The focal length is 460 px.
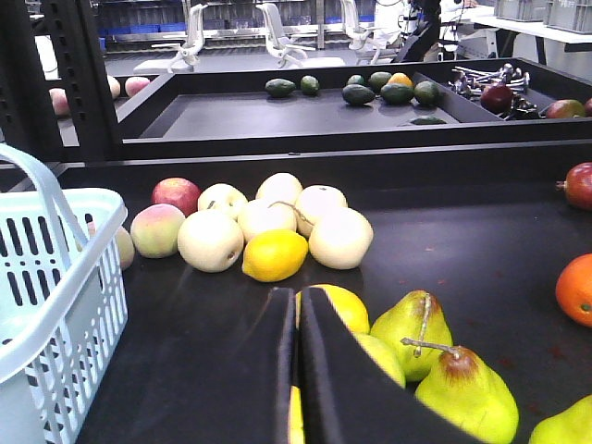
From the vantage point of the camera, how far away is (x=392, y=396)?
0.071 metres

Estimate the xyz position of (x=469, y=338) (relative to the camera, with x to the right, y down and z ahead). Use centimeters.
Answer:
(18.7, 13.8, 48.6)

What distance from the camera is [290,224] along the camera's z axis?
2.094 feet

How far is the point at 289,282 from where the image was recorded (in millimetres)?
590

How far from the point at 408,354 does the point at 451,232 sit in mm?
326

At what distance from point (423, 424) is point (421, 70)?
63.91 inches

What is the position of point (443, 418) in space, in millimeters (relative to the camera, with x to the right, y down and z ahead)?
(21, 29, 64)

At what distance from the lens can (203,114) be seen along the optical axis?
1.346 meters

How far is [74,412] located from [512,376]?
39.4cm

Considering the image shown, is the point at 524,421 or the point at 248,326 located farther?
the point at 248,326

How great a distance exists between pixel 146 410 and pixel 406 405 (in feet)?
1.365

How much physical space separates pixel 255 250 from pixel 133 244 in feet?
0.611

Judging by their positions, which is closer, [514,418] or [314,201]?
[514,418]

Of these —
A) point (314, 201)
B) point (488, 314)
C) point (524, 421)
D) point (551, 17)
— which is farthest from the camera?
point (551, 17)

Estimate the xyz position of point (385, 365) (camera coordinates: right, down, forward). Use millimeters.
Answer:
(74, 126, 368)

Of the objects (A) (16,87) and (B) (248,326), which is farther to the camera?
(A) (16,87)

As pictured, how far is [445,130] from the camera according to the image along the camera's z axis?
0.903 metres

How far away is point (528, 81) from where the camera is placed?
1438mm

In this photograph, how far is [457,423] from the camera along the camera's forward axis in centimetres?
34.2

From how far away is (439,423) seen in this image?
0.063 m

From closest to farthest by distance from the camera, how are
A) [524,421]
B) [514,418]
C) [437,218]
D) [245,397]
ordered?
[245,397] < [514,418] < [524,421] < [437,218]

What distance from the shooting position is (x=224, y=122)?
1.268 metres

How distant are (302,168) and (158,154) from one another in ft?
0.991
